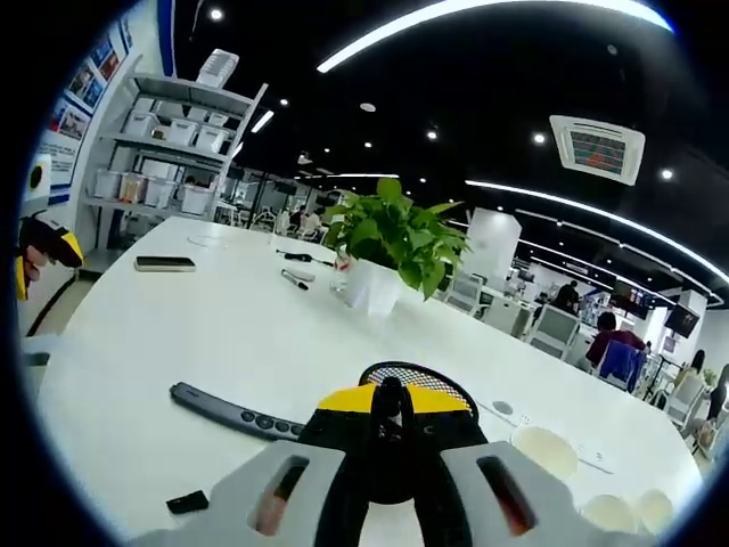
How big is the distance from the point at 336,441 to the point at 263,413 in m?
0.18

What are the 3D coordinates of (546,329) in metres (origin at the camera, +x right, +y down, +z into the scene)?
(1.703, 0.535, 2.038)

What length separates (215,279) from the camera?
1.466ft

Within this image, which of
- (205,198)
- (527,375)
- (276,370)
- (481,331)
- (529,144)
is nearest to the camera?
(276,370)

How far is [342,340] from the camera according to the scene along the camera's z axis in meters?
0.41

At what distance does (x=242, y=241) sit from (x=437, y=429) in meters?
1.14

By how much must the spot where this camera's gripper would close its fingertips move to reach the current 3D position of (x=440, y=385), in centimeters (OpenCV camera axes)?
(3.7, 3.4, 5.4)

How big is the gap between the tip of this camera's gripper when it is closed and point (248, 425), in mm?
147

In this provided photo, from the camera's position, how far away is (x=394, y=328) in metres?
0.56

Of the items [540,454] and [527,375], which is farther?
[527,375]

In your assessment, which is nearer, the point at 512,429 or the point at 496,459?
the point at 496,459

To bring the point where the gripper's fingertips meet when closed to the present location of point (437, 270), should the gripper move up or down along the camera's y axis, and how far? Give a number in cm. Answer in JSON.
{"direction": "up", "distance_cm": 7.5}

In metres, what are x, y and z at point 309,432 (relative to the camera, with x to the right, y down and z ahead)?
(-0.024, 0.051, 0.065)

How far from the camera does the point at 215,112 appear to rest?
1.58 metres

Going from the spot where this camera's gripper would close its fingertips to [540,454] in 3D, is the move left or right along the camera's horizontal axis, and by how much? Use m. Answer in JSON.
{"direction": "right", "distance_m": 0.114}

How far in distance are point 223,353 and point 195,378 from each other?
65mm

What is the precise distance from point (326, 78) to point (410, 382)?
3.45 meters

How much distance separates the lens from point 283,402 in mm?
214

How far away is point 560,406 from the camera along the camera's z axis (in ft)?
1.14

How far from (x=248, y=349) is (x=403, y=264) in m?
0.37

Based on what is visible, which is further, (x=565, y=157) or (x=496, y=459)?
(x=565, y=157)

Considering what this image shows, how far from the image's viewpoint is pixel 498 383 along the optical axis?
40.7 centimetres

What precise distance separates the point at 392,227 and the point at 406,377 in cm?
39.0

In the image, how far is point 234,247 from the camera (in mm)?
792

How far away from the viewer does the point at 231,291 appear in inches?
16.84

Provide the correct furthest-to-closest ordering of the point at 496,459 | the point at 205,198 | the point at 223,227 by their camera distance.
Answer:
the point at 205,198 → the point at 223,227 → the point at 496,459

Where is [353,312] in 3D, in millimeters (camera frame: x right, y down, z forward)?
(-70, 83, 576)
